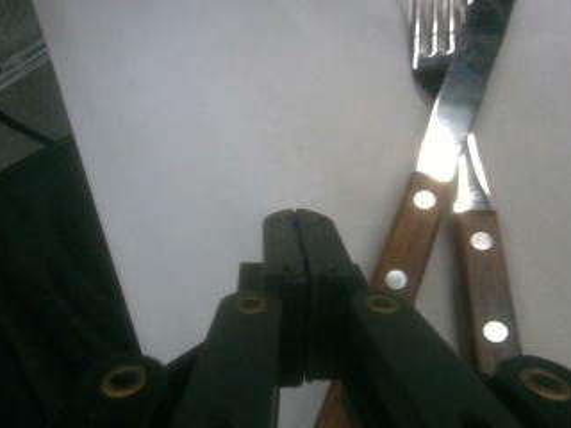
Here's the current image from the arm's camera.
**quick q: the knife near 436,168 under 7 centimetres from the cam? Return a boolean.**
False

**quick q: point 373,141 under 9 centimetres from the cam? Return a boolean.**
False

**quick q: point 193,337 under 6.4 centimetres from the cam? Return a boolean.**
False

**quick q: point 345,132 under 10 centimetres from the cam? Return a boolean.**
False

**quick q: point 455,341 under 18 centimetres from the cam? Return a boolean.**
True

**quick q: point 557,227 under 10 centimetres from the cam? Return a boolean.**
False

